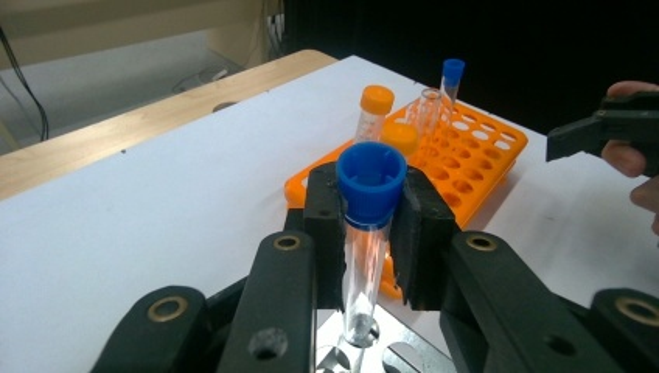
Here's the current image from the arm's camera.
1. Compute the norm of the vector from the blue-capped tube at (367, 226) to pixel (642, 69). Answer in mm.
1015 millimetres
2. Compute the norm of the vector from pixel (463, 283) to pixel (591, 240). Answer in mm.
333 millimetres
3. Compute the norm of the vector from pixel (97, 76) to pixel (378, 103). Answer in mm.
2011 millimetres
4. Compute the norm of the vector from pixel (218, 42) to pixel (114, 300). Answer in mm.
2061 millimetres
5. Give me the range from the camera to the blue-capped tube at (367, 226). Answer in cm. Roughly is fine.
9 centimetres
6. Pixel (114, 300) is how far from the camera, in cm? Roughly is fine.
23 centimetres
